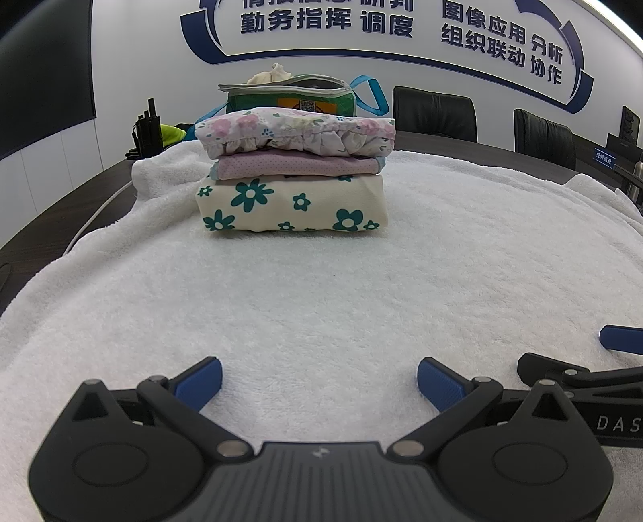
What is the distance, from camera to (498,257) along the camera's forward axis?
0.714 feet

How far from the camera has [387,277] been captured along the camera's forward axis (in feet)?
0.634

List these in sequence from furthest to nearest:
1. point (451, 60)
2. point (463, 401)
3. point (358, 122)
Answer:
point (451, 60)
point (358, 122)
point (463, 401)

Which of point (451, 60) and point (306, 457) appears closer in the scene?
point (306, 457)

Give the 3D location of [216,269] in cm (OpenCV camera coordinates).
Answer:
(-7.6, -1.3, 19.8)

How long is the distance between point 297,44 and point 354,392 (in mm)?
2636

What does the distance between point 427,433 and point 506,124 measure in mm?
2923

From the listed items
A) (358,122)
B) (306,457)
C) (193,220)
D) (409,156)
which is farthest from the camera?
(409,156)

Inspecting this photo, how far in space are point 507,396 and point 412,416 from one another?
0.046 meters

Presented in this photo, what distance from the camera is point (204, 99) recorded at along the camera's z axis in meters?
2.048

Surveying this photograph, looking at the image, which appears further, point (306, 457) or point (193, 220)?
point (193, 220)

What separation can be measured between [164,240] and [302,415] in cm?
20.0

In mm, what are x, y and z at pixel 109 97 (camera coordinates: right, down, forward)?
(-1996, -1766, 1759)

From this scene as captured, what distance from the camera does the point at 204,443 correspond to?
0.061 meters

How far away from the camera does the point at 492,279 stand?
0.631 ft

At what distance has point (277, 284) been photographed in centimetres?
18.7

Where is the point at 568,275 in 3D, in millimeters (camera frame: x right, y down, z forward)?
(217, -11, 200)

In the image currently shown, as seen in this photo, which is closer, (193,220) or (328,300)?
(328,300)

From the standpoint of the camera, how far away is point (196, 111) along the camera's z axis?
6.911 feet

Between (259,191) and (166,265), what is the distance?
9.0cm

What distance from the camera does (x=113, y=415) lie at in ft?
0.202

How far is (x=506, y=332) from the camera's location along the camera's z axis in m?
0.152

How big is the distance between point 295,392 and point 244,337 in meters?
0.043
